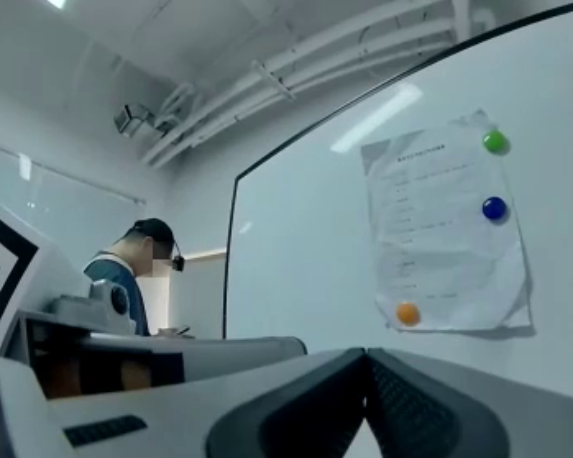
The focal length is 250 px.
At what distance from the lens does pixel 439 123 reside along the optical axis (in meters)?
0.313

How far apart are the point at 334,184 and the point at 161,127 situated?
3.112m

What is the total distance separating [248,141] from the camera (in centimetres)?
236.8

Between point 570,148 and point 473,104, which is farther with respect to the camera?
point 473,104

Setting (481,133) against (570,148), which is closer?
(570,148)

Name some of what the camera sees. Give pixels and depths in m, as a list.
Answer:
- sheet [444,233]: 0.278 m

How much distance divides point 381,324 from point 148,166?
141.60 inches

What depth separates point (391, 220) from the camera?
0.346m

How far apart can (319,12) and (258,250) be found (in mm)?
2257

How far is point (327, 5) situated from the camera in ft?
5.601

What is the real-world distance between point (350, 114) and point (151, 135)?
3300 mm

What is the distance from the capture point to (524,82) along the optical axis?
0.208 meters

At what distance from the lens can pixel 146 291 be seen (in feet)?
9.571

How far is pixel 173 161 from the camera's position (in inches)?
134.34

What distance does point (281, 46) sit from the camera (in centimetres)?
216.8

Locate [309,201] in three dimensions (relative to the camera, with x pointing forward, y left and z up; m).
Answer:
(0.525, -0.047, 0.059)

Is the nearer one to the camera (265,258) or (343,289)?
(343,289)

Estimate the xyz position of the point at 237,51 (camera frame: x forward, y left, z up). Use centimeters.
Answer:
(235.2, 60.2, 181.1)
